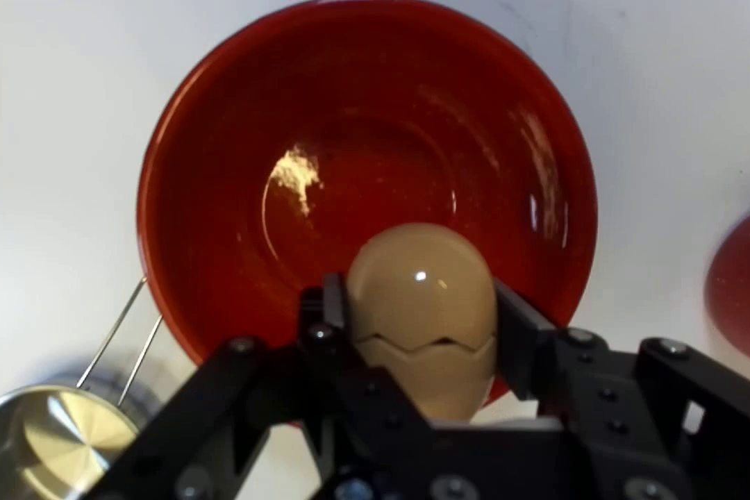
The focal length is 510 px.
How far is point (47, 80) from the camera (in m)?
0.241
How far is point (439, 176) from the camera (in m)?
0.228
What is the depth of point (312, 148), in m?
0.229
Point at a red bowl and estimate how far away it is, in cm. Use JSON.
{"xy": [367, 119], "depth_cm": 22.1}
